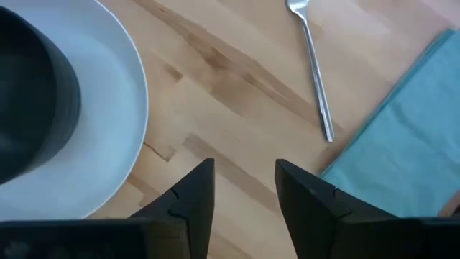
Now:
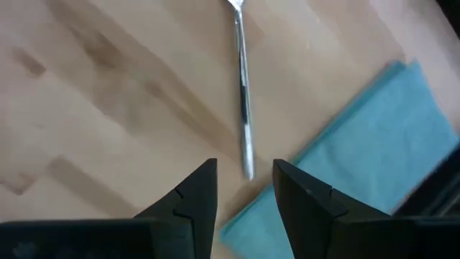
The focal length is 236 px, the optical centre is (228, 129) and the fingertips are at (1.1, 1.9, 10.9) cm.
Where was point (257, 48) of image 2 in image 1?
[319, 39]
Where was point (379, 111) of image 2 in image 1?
[438, 72]
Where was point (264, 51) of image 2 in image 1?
[327, 42]
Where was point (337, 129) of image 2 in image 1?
[398, 93]
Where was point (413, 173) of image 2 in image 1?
out of view
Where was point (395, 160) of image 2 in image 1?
out of view
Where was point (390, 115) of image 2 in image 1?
[450, 74]
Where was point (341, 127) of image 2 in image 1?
[402, 91]
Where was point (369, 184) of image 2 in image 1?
[444, 139]
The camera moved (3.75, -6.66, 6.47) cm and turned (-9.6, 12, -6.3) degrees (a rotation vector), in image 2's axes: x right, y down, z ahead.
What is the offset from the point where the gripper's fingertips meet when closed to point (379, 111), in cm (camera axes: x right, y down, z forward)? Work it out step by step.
In image 1: (438, 72)
Lens distortion: small
With the camera's turn undone = (438, 72) rotated by (9.6, -12, 6.3) degrees = (375, 59)
Disparity in y = 59 − 111 = -52 px
Pixels from centre = 59 − 129 = -70 px
Depth = (focal length × move down − pixels from centre × move ahead) ÷ disparity = (236 × (-6.66) − (-70) × 6.47) ÷ (-52) = (-1571.76 − (-452.9)) ÷ (-52) = -1118.86 ÷ (-52) = 21.5 cm
Right of the camera = (x − centre x) × depth ÷ focal length = (379 − 228) × 21.5 ÷ 236 = 13.8 cm
Down from the camera = (y − centre y) × depth ÷ focal length = (111 − 129) × 21.5 ÷ 236 = -1.6 cm
From the fingertips = (right, down, depth) − fingertips = (13.8, -1.6, 21.5) − (1.1, 1.9, 10.9) = (12.7, -3.5, 10.6) cm
Between the fingers? no
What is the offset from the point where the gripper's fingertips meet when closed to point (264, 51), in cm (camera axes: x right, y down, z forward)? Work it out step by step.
In image 1: (327, 42)
Lens distortion: small
With the camera's turn undone = (327, 42) rotated by (9.6, -12, 6.3) degrees = (289, 11)
Disparity in y = 11 − 51 = -40 px
Pixels from centre = 11 − 129 = -118 px
Depth = (focal length × move down − pixels from centre × move ahead) ÷ disparity = (236 × (-6.66) − (-118) × 6.47) ÷ (-40) = (-1571.76 − (-763.46)) ÷ (-40) = -808.3 ÷ (-40) = 20.2 cm
Right of the camera = (x − centre x) × depth ÷ focal length = (264 − 228) × 20.2 ÷ 236 = 3.1 cm
Down from the camera = (y − centre y) × depth ÷ focal length = (51 − 129) × 20.2 ÷ 236 = -6.7 cm
From the fingertips = (right, down, depth) − fingertips = (3.1, -6.7, 20.2) − (1.1, 1.9, 10.9) = (2.0, -8.6, 9.3) cm
Between the fingers? no
